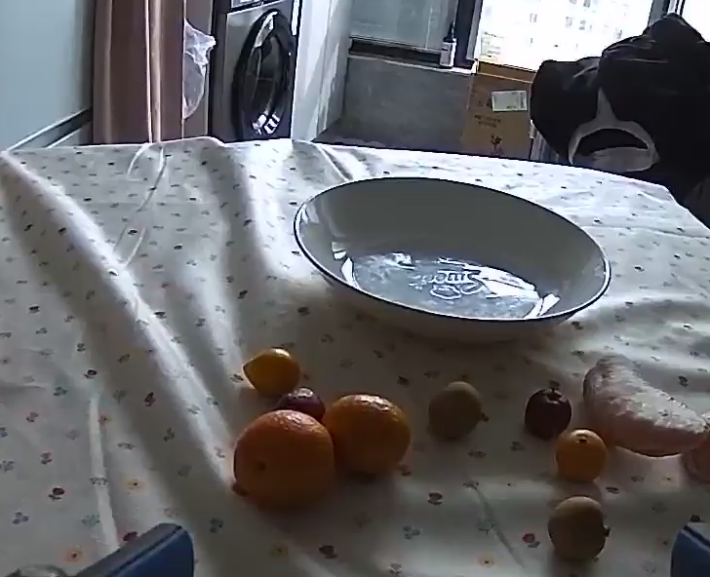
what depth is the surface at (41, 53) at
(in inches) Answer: About 45.1in from the camera.
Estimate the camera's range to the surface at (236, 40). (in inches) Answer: Somewhere near 73.8in.
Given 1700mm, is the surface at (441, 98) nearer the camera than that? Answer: No
